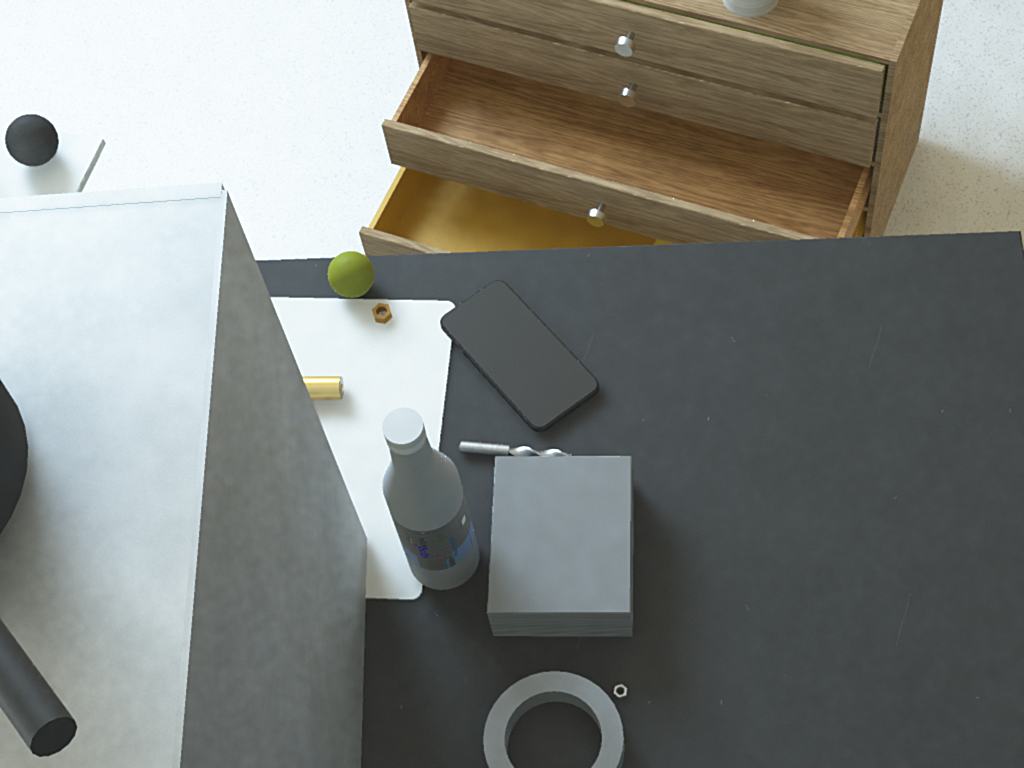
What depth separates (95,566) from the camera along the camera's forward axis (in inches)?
35.39

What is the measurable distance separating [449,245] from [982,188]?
2.650ft

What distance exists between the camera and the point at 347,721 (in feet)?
4.26

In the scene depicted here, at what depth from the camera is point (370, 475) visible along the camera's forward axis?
1.47 m

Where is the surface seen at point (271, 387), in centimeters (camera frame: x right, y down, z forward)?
(-15.6, 0.2, 110.4)

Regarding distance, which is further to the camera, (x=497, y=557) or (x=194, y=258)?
(x=497, y=557)

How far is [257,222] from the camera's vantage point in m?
2.65

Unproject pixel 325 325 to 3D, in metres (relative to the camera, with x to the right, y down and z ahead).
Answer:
(-0.170, -0.053, 1.556)

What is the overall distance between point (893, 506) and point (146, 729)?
75.7 cm

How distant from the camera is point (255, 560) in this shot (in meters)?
1.03

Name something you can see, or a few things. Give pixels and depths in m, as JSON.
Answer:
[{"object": "ball", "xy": [351, 274], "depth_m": 1.534}]

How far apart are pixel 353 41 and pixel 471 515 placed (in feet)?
5.08

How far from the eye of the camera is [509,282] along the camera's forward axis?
1.56 meters

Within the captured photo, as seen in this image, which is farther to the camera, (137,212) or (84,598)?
(137,212)

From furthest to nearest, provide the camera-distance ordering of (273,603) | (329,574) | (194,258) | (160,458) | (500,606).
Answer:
1. (500,606)
2. (329,574)
3. (273,603)
4. (194,258)
5. (160,458)

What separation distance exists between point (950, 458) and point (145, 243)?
740 mm

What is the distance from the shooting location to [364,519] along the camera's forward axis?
145.4 centimetres

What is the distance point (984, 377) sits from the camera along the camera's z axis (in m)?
1.47
